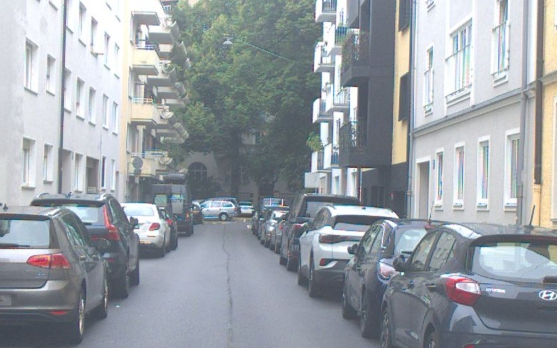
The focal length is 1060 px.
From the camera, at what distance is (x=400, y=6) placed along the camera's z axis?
36.6 meters

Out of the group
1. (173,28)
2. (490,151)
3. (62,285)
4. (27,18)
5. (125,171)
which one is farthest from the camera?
(173,28)

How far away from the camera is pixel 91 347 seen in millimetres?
11424

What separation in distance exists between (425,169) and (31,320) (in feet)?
72.7

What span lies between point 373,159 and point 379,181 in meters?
3.26

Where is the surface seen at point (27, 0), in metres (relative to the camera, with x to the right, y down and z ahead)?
(-7.45, -4.92, 31.51)

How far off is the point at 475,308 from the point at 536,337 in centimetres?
53

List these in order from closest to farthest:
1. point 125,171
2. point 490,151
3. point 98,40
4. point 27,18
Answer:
point 490,151, point 27,18, point 98,40, point 125,171

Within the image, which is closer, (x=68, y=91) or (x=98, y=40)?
(x=68, y=91)

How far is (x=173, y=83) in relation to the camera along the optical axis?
7181cm

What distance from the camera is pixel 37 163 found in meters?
33.6

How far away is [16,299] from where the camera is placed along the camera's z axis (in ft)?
36.3

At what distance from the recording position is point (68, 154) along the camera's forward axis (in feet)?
132

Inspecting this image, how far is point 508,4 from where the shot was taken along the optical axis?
23.3 meters

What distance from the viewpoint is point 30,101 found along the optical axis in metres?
32.3

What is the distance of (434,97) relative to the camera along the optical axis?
3001cm

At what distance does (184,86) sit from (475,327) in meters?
69.6

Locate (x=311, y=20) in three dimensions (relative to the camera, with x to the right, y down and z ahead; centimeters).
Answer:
(200, -889, 6504)

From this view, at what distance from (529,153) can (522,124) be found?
1.85ft

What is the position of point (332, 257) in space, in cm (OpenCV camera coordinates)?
(94, 138, 1839)

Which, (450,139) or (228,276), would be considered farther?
(450,139)

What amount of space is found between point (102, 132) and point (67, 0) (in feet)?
31.2
